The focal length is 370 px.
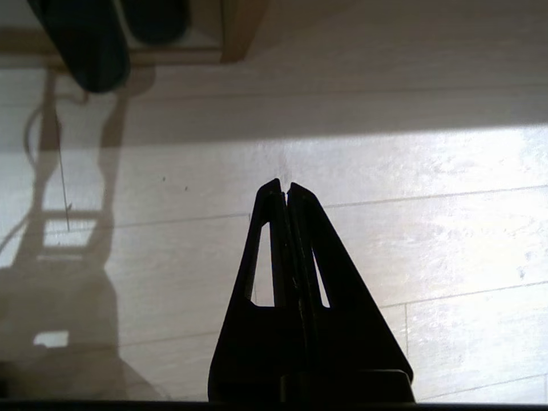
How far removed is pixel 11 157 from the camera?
0.548 metres

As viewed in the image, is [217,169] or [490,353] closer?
[217,169]

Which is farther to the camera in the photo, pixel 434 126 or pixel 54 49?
pixel 434 126

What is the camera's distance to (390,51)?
67.9 cm

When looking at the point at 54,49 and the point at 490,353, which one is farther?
the point at 490,353

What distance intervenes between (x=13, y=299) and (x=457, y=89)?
860 millimetres

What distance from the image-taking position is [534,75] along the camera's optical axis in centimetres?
75.1

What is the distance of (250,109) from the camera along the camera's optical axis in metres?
0.628

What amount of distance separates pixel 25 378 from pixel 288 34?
28.14 inches

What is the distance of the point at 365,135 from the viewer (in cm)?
67.8

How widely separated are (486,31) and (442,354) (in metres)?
0.635

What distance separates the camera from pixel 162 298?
2.014 ft

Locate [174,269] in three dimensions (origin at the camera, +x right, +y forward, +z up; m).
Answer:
(-0.168, 0.616, -0.107)

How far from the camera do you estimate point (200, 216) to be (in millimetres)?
620

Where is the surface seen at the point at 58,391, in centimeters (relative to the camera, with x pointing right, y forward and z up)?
(-35.1, 57.8, -30.2)

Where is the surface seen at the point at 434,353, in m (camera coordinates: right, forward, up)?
(0.318, 0.743, -0.293)

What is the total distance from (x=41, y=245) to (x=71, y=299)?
9.9 centimetres

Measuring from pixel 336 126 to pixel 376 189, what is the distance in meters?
0.139

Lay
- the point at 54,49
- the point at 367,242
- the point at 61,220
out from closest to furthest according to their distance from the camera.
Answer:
the point at 54,49, the point at 61,220, the point at 367,242

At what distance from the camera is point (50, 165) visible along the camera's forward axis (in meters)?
0.562

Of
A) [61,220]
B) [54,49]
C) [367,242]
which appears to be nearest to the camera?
[54,49]

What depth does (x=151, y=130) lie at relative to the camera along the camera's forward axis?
59.3 centimetres

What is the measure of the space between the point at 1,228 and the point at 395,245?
673mm
